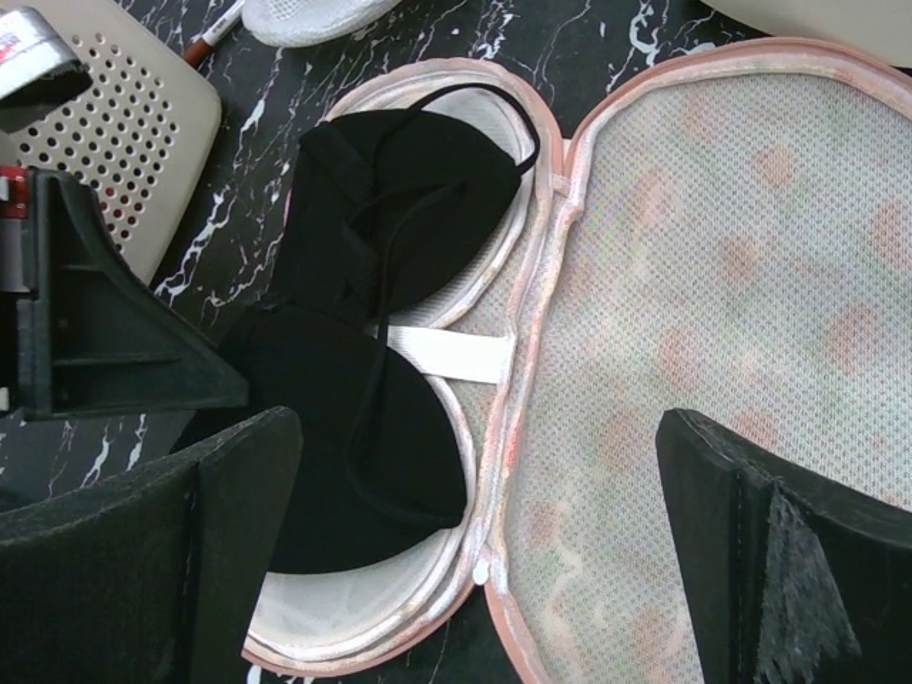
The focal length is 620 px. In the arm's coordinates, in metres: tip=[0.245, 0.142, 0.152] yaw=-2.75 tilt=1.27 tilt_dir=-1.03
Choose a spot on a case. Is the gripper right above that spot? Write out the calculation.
Case: at (743, 264)
Going straight down, the gripper lands at: (624, 489)
Error right in the picture ≈ 0.062 m
Error up in the picture ≈ 0.093 m
Picture right, in the arm's axes = (cos(yaw), sin(yaw)) = (cos(-2.75), sin(-2.75)) = (-0.924, -0.382)
Picture up, in the arm's axes = (-sin(yaw), cos(yaw)) = (0.382, -0.924)
Move = error right × picture right + error up × picture up = 0.062 × (-0.924, -0.382) + 0.093 × (0.382, -0.924) = (-0.022, -0.110) m
New position = tip + move = (0.245, 0.142) + (-0.022, -0.110) = (0.223, 0.032) m
Length of the move = √((-0.022)² + (-0.110)²) = 0.112 m
Lined up (within 0.02 m)? 0.112 ≥ 0.02, so no
